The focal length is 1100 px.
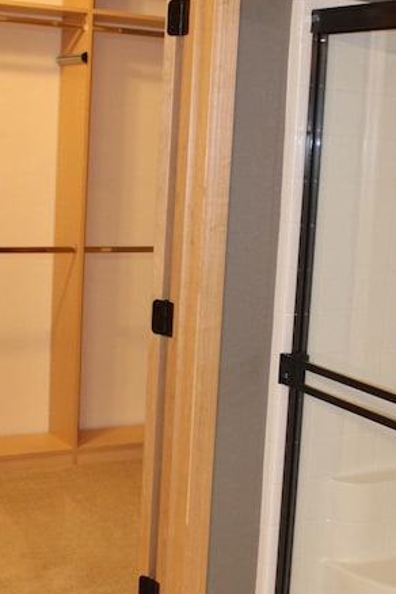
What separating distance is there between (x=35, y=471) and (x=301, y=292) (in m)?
2.35

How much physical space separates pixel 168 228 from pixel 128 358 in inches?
98.7

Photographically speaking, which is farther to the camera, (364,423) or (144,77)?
(144,77)

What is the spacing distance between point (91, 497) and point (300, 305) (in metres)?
2.01

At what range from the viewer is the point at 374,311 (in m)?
2.64

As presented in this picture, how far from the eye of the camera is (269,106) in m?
2.61

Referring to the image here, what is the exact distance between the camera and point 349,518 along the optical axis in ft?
9.00

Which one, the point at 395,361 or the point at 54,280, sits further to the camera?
the point at 54,280

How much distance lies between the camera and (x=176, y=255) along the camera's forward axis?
2.65m

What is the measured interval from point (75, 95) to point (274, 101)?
216 centimetres

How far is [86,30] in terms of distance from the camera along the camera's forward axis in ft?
14.8

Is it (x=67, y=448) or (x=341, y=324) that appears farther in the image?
(x=67, y=448)

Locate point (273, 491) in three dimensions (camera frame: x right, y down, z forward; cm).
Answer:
(19, 49, 276)

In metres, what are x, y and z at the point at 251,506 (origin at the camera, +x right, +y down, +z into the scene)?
(0.13, 0.53, 2.76)

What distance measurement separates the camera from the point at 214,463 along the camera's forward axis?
2.68 m

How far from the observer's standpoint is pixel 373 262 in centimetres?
266

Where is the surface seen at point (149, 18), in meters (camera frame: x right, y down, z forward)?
(-0.20, -1.18, 4.69)

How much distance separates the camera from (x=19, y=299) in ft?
15.8

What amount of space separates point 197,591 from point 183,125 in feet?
3.73

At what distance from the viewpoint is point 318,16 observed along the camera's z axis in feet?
8.50

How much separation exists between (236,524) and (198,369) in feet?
1.40
